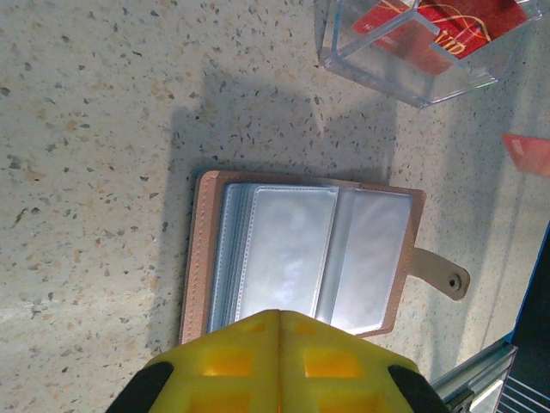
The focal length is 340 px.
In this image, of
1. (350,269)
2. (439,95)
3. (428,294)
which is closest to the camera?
(350,269)

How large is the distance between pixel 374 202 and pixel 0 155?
17.3 centimetres

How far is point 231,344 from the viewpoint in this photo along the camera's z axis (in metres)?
0.071

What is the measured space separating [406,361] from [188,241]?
104 mm

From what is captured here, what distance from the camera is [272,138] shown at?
6.30 inches

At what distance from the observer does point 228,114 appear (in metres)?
0.142

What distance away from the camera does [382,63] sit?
0.628 ft

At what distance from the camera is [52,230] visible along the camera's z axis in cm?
11.3

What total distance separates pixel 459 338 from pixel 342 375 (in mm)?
422

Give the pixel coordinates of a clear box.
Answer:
(404,69)

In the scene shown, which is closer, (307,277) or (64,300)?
(64,300)

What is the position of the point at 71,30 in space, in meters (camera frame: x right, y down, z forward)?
(-0.063, -0.054, 0.102)

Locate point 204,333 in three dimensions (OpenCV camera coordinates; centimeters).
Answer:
(-3.2, 5.9, 15.5)

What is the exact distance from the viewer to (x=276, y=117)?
0.158 meters

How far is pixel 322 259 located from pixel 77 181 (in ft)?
0.401

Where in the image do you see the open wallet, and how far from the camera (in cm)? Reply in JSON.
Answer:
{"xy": [284, 249], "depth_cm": 16.3}

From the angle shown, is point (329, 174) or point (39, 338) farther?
point (329, 174)

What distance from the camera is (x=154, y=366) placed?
0.062 metres

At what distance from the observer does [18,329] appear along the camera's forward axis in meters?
0.114

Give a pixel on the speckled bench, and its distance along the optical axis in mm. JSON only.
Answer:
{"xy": [86, 129], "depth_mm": 112}
